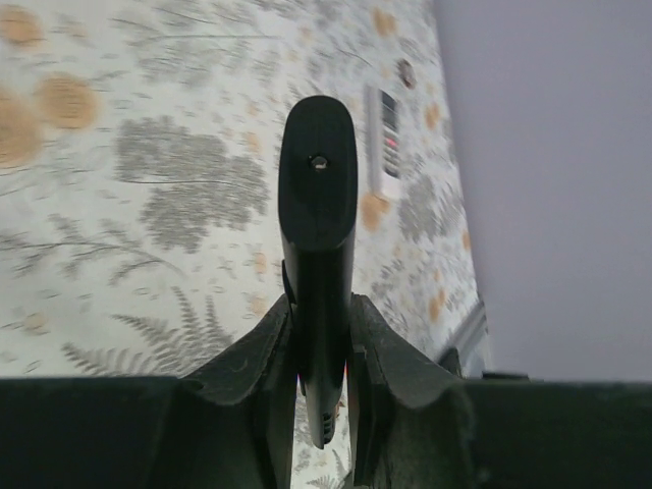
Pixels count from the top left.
<question>How far is it from the surface at 513,51 over to the surface at 122,333, in cm?</question>
<answer>75.8 centimeters</answer>
<question>Compute the depth of the surface at 327,87 in camera coordinates. Give it in cm.</question>
<answer>45.5 centimeters</answer>
<question>Tell me how far into the scene the surface at 261,371 sits, measured from the camera. Give it in cm.</question>
<answer>8.1 centimeters</answer>
<question>Depth reading at the surface at 513,51, in cm?</question>
<answer>73.9 centimeters</answer>
<question>Check whether the distance from the camera to the surface at 527,152 exceeds 40 centimeters.</question>
<answer>Yes</answer>
<question>Am I right that the surface at 7,433 is closer to the camera than the surface at 98,126, or not?</question>
<answer>Yes</answer>
<question>Estimate depth: the surface at 122,333. Give it in cm.</question>
<answer>24.9 centimeters</answer>
<question>how far away is the surface at 327,87 from the surface at 527,152
Give it in cm.</question>
<answer>46.7 centimeters</answer>
